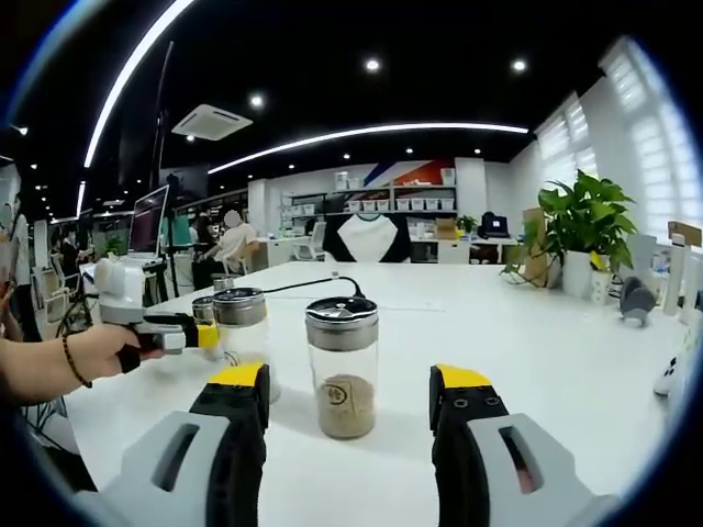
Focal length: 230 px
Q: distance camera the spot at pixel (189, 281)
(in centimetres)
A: 194 centimeters.
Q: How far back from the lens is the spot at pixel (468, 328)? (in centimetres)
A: 36 centimeters.
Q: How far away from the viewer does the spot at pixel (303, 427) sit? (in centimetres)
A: 17 centimeters.
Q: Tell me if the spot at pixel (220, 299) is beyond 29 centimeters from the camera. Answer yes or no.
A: No.
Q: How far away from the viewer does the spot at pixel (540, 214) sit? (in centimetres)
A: 52 centimeters.
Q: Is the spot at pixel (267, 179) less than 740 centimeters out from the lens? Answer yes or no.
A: Yes.
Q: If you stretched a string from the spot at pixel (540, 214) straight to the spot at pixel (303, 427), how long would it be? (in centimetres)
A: 78 centimeters.
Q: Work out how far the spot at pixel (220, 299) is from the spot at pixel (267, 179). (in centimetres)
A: 650 centimeters.
